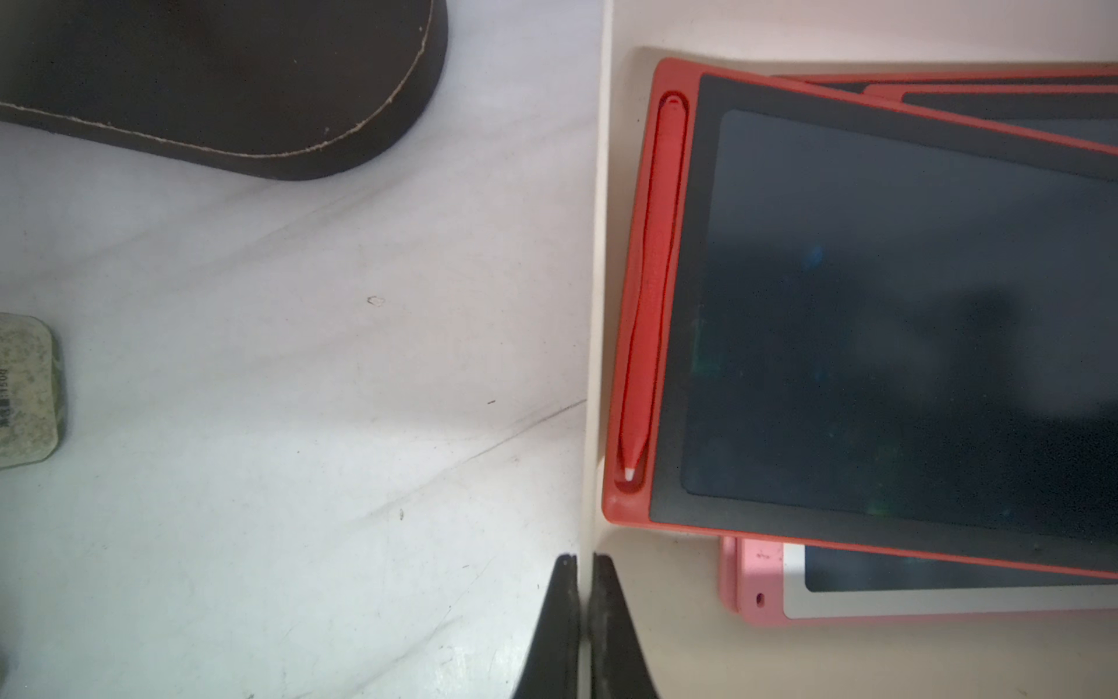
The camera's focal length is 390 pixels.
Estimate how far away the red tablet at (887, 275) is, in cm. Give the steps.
True span ≈ 14.2 cm
Edges: (857, 549), (906, 104)
Span in pixels = sqrt((906 - 857)^2 + (549 - 104)^2) = 448 px
Depth = focal length * true span / span in pixels = 390 * 14.2 / 448 = 12.4 cm
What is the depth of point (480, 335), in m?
0.154
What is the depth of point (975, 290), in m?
0.136
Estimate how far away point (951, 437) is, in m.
0.133
